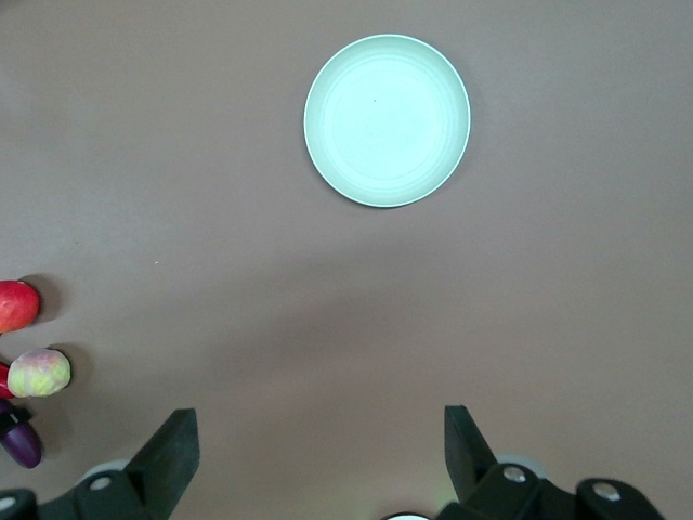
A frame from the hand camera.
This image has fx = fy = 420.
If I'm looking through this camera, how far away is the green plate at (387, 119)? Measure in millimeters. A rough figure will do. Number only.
579

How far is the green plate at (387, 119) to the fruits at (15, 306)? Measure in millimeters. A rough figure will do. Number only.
598

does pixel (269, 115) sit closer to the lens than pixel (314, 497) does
yes

